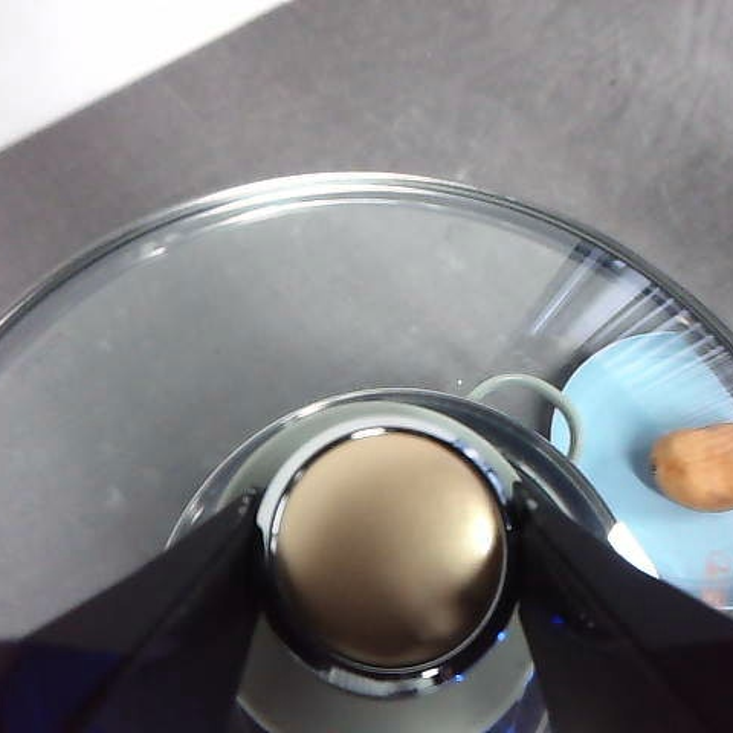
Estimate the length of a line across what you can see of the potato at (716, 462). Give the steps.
Physical size ≈ 5.5 cm
Edges: (709, 427), (727, 509)
Size in the image = √((727 - 709)² + (509 - 427)²) = 84 px
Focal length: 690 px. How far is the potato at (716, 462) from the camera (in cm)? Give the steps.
Distance = focal length · physical size / size in the image = 690 · 5.5 / 84 = 45.2 cm
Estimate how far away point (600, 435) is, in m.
0.51
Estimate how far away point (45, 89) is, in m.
0.61
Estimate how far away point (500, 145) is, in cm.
63.5
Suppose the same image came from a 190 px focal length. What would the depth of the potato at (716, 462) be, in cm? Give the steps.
Distance = focal length · physical size / size in the image = 190 · 5.5 / 84 = 12.4 cm
